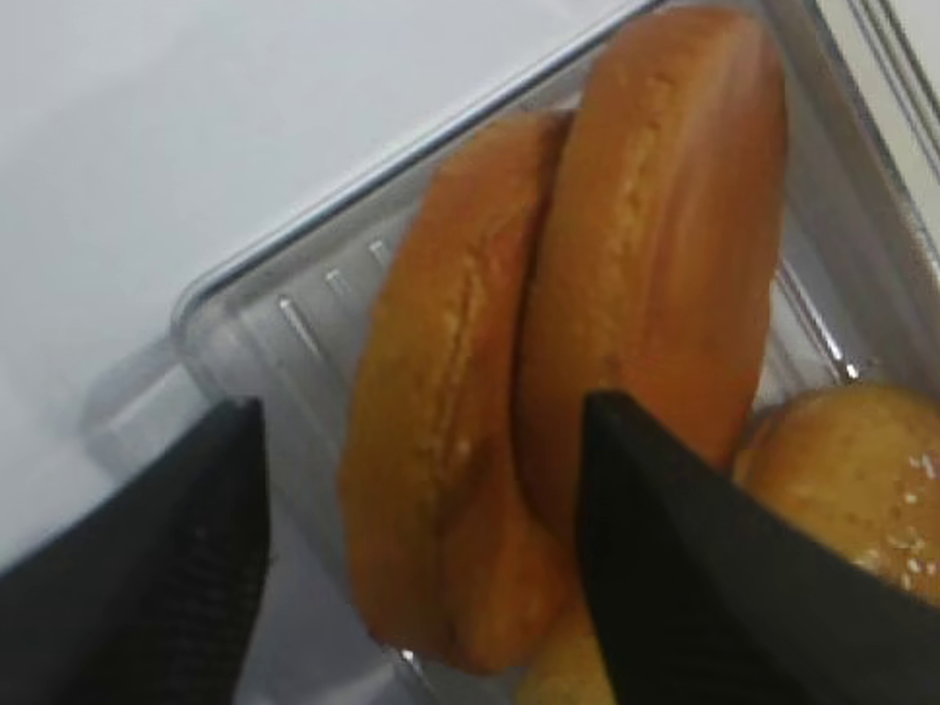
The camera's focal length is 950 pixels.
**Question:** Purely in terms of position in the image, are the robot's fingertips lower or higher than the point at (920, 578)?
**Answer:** Higher.

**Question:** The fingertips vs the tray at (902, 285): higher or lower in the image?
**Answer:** Lower.

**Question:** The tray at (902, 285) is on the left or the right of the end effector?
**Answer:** Right.

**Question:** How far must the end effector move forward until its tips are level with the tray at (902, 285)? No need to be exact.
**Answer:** 9 cm.

